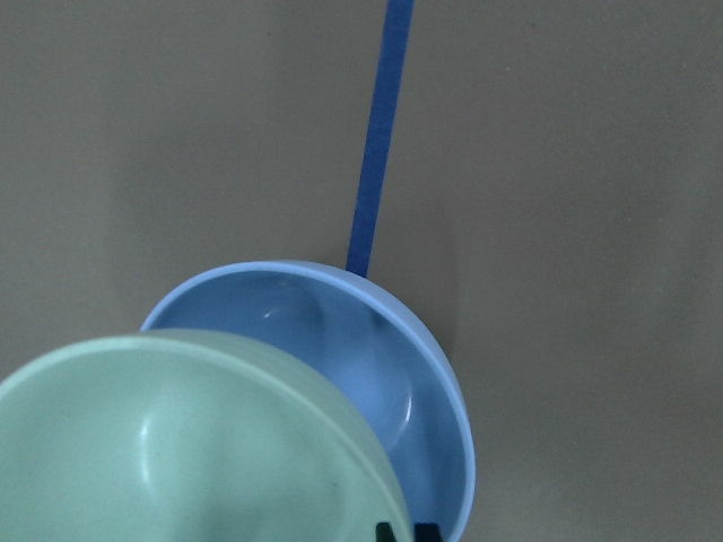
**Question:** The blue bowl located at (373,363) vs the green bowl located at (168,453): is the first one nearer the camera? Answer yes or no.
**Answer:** No.

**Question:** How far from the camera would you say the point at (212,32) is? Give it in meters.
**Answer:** About 0.216 m.

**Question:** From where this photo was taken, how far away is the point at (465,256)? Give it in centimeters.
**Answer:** About 20.7 cm.

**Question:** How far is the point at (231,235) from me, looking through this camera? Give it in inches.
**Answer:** About 9.3 in.

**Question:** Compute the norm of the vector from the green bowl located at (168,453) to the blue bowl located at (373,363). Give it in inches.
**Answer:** About 3.3 in.

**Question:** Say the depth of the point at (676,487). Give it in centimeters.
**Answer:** About 20.5 cm.

